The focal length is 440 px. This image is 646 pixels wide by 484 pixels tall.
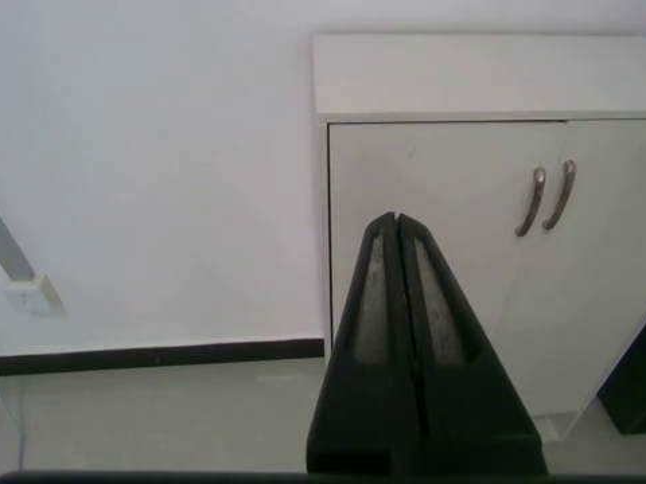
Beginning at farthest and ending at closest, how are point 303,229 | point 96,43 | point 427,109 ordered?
point 303,229, point 96,43, point 427,109

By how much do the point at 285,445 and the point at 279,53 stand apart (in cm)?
75.2

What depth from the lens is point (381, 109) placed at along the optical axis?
15.22 inches

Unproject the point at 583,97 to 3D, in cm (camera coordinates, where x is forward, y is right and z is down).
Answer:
(42.5, 26.6, -14.8)

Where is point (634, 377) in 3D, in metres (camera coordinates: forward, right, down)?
(0.837, 0.641, 0.278)

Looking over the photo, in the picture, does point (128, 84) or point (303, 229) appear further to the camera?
point (303, 229)

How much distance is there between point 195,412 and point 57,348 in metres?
0.334

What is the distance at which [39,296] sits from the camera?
2.834 ft

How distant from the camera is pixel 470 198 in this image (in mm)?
452

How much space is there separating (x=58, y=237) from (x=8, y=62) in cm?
30.0

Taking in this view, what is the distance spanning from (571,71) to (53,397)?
1.162 meters

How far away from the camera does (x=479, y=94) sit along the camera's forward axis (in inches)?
16.66

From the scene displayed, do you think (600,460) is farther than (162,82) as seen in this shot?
Yes

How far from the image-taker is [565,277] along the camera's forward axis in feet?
1.818

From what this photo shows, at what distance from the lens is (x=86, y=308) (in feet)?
3.038

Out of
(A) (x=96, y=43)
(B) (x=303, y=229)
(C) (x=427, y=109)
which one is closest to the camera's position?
(C) (x=427, y=109)

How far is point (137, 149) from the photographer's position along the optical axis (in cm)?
70.9

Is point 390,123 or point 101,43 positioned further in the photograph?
point 101,43

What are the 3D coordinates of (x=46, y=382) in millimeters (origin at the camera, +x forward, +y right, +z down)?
(1034, -619, 318)

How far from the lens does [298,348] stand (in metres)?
1.035

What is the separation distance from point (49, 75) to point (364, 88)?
46.9 centimetres

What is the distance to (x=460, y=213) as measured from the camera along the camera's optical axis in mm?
463

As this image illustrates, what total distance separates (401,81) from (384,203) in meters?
0.128
